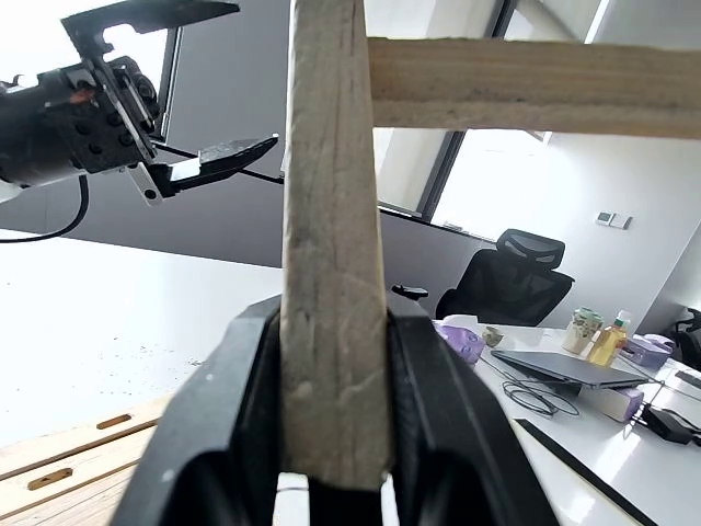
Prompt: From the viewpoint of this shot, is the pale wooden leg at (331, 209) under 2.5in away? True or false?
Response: False

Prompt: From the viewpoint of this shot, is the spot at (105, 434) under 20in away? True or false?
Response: True

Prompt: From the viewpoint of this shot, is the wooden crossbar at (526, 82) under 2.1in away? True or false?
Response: False

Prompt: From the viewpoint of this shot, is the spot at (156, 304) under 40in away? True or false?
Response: True

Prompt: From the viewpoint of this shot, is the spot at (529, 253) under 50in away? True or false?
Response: False

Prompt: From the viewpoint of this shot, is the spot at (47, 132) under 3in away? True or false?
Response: False

